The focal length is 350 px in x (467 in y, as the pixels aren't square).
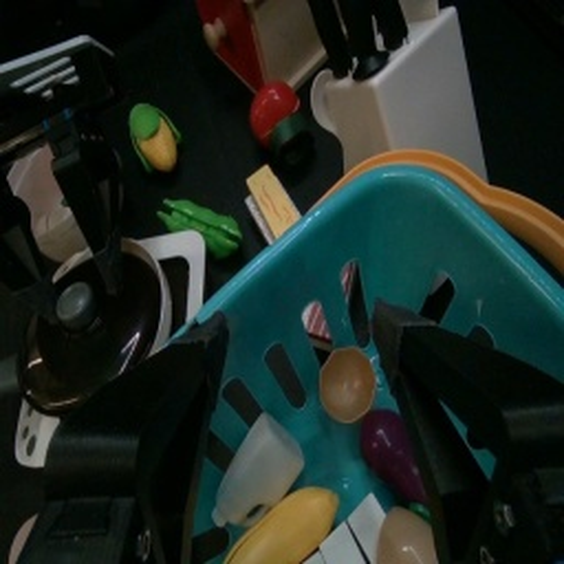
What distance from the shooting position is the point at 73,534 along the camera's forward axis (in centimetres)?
6.6

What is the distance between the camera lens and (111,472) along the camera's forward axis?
0.070m

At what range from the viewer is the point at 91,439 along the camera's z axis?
7.2 centimetres

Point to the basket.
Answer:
(472, 243)

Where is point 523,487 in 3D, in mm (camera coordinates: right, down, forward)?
(49, 32, 70)

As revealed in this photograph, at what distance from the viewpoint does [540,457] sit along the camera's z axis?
0.071m

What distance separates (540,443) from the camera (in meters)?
0.071

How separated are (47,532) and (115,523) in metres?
0.013

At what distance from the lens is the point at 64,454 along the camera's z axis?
0.231ft

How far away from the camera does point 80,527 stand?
0.220ft

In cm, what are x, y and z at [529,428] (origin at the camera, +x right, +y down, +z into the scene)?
(5.1, 2.3, 7.1)

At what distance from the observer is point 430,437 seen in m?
0.110
